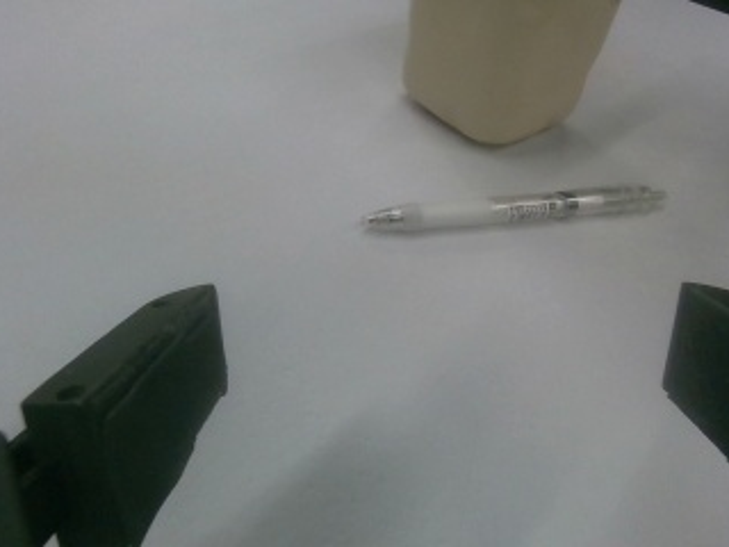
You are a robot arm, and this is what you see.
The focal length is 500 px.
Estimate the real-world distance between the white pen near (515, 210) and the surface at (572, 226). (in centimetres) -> Approximately 3.0 cm.
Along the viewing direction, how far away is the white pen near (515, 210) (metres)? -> I'd estimate 0.212 m.
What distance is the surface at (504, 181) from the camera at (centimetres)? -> Roughly 23.9 cm.
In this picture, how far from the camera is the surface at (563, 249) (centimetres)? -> It's roughly 20.8 cm from the lens.
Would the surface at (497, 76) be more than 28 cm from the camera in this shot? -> no
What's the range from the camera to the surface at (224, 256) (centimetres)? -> Estimated at 18.9 cm.
